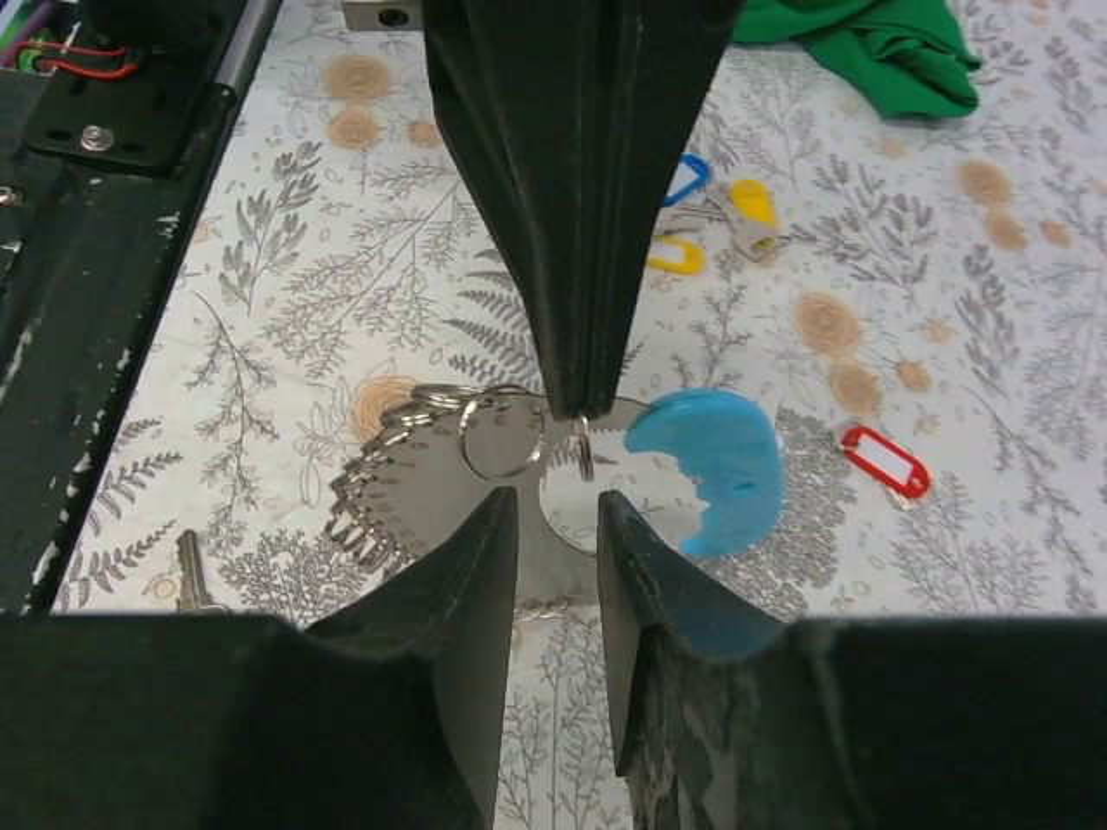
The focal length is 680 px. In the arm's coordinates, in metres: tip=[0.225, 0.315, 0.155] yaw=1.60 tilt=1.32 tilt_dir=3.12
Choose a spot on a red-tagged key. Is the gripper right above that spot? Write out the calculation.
Red-tagged key: pixel (867, 448)
Where the gripper would land: (502, 617)
Offset right in the picture ~ 0.181 m
Offset up in the picture ~ 0.086 m
Picture right, in the arm's axes = (cos(yaw), sin(yaw)) = (cos(1.60), sin(1.60)) = (-0.029, 1.000)
Picture up, in the arm's axes = (-sin(yaw), cos(yaw)) = (-1.000, -0.029)
Move = offset right * picture right + offset up * picture up = 0.181 * (-0.029, 1.000) + 0.086 * (-1.000, -0.029) = (-0.091, 0.179) m
Target = tip + move = (0.225, 0.315) + (-0.091, 0.179) = (0.134, 0.494) m
Distance to move = sqrt((-0.091)**2 + 0.179**2) = 0.201 m
Lined up (within 0.02 m)? 0.201 >= 0.02, so no
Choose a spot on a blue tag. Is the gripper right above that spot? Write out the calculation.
Blue tag: pixel (694, 173)
Where the gripper would land: (502, 617)
Offset right in the picture ~ 0.104 m
Offset up in the picture ~ 0.255 m
Picture right, in the arm's axes = (cos(yaw), sin(yaw)) = (cos(1.60), sin(1.60)) = (-0.029, 1.000)
Picture up, in the arm's axes = (-sin(yaw), cos(yaw)) = (-1.000, -0.029)
Move = offset right * picture right + offset up * picture up = 0.104 * (-0.029, 1.000) + 0.255 * (-1.000, -0.029) = (-0.258, 0.097) m
Target = tip + move = (0.225, 0.315) + (-0.258, 0.097) = (-0.033, 0.412) m
Distance to move = sqrt((-0.258)**2 + 0.097**2) = 0.276 m
Lined up (within 0.02 m)? 0.276 >= 0.02, so no
